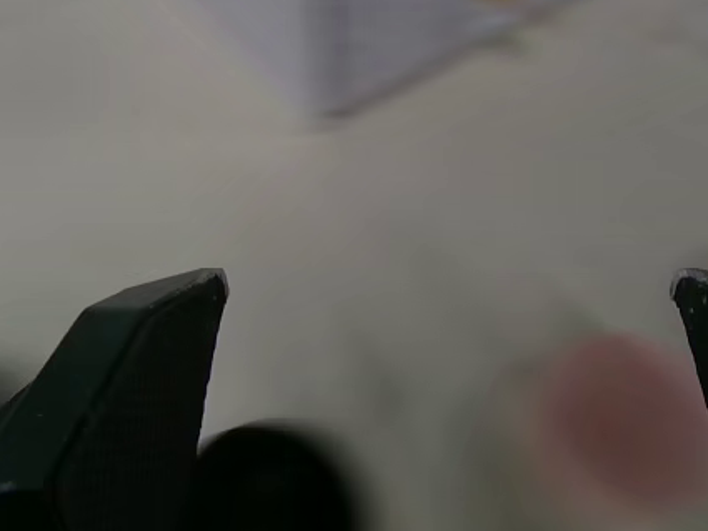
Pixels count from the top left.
What's the camera depth reading for the spot at pixel (415, 70)? Roughly is fine.

242 mm

As seen in the photo, which lies farther from the camera: the spot at pixel (472, 20) or the spot at pixel (195, 401)?

the spot at pixel (472, 20)

Tell me the distance between the camera and the spot at pixel (152, 508). Roughly is fine.

74 mm

What depth would a depth sensor at the camera report for the spot at pixel (69, 406)? Roughly is fine.

62 mm

Work out how far the spot at pixel (199, 282) is from the camera's viewpoint. Roughly is fine.

91 mm

Quick one: depth of the spot at pixel (152, 332)? Roughly is fine.

74 mm

what's the real distance the spot at pixel (472, 20) to the spot at pixel (415, 70)
Roughly is fine.

29 mm

